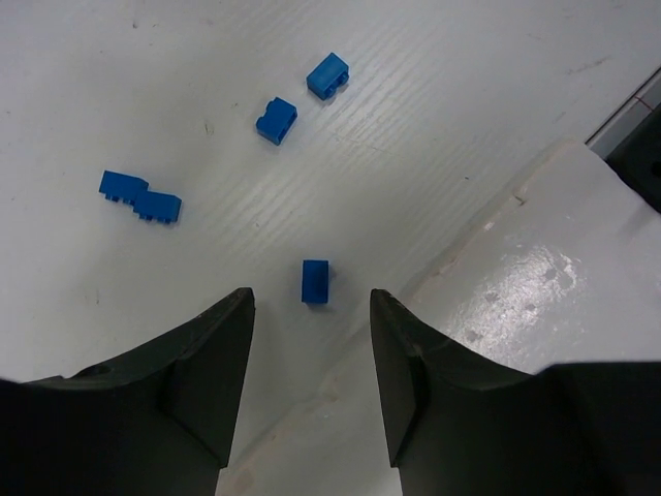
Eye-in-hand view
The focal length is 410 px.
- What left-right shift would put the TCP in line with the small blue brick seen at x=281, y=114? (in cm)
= 1.5 left
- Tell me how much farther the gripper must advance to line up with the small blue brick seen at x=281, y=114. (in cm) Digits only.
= 6.6
